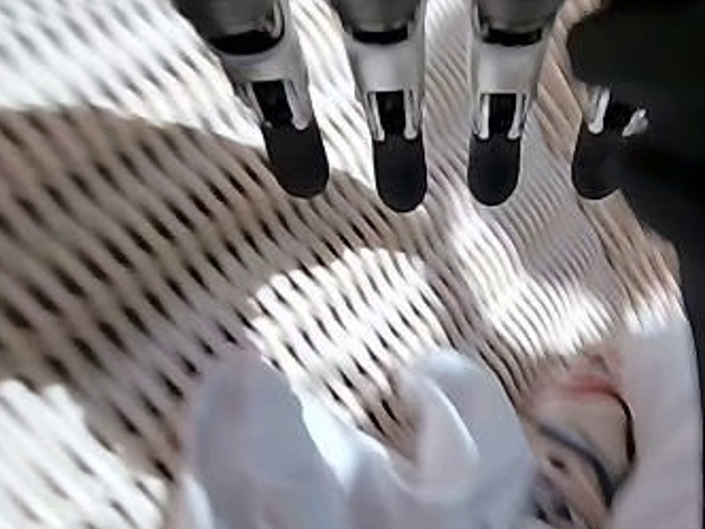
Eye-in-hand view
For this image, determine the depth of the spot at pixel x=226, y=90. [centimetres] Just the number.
20.8

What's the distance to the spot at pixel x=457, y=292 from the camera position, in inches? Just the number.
9.2

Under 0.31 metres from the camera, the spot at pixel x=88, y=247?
Yes

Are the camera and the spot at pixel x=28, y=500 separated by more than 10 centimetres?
Yes

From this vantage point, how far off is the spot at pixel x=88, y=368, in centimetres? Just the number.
15.7

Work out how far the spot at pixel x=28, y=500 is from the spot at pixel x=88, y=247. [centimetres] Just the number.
6.0

